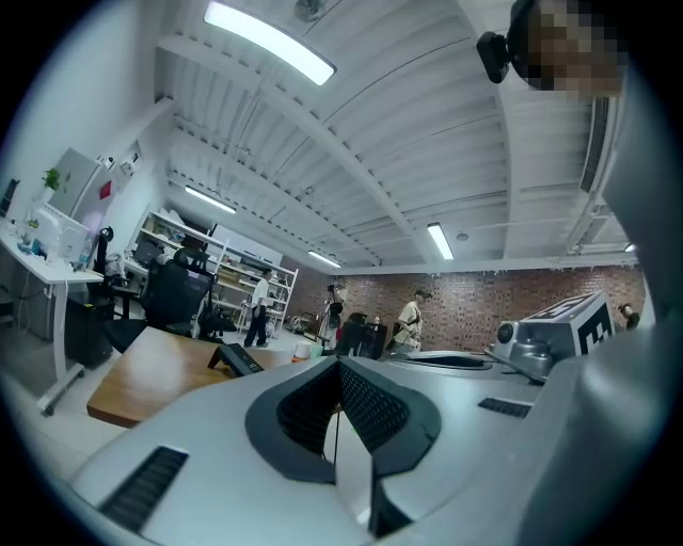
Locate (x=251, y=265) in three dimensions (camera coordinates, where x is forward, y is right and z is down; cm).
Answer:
(388.4, -235.8, -11.3)

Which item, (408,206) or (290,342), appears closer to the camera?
(408,206)

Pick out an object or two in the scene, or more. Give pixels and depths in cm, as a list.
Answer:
- telephone (236, 357): 48.0 cm

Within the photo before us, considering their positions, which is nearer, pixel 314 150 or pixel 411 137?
pixel 411 137

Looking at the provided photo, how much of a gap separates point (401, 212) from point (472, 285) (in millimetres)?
2151

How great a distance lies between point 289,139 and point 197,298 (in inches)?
81.31

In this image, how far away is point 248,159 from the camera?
2068 mm

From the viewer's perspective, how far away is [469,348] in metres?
2.437

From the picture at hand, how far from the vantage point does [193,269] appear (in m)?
1.038

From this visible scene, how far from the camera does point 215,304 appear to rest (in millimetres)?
2834

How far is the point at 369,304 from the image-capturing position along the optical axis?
14.163 feet

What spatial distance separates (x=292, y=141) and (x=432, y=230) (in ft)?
7.579

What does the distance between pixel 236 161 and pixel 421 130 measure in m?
2.722

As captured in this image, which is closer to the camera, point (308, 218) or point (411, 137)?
point (411, 137)

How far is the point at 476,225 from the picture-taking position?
2.298 meters

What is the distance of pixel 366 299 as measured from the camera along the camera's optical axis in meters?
4.442

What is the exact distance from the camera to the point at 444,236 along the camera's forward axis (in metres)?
2.217

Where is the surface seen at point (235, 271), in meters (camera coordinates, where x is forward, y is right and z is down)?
(3.332, -2.458, 0.049)
